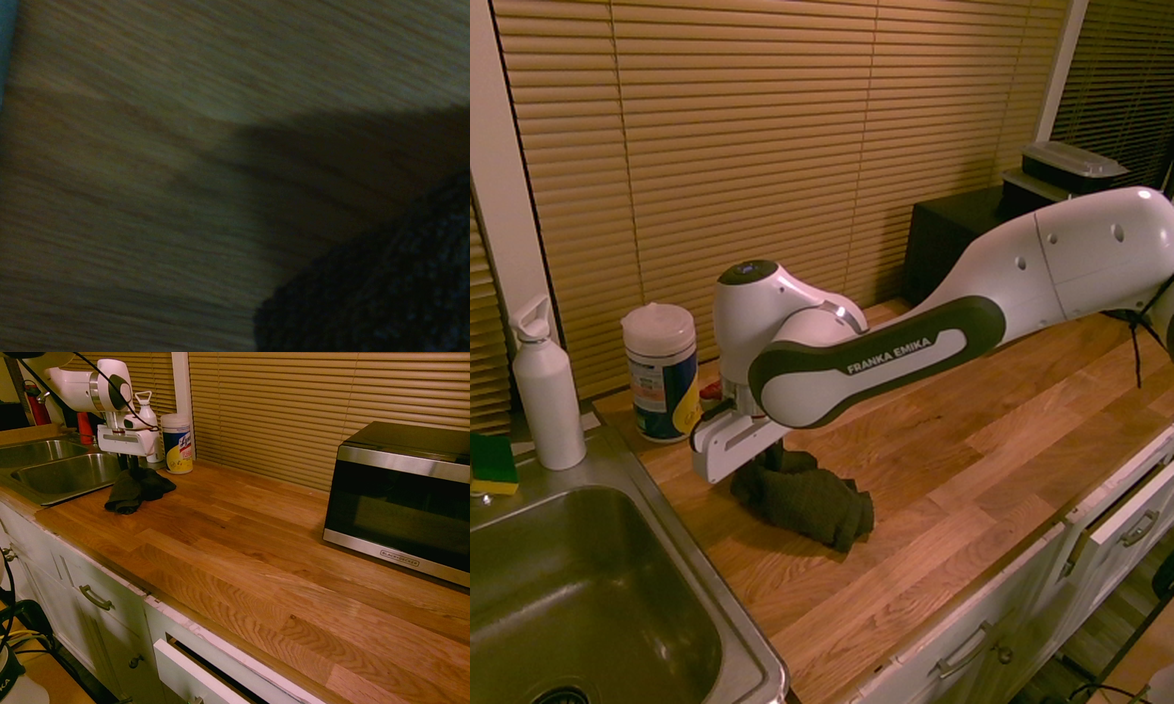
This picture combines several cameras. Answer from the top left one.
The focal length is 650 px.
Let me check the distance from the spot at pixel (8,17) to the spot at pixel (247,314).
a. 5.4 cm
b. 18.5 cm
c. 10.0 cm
c
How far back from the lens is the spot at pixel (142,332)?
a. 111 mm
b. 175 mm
b
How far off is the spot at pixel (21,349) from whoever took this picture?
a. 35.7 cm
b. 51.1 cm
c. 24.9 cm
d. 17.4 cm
d
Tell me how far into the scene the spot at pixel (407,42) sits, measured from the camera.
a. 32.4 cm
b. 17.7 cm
b
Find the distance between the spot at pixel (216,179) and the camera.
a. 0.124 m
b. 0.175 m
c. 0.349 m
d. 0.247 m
b
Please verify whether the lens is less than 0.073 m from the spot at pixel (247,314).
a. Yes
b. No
b
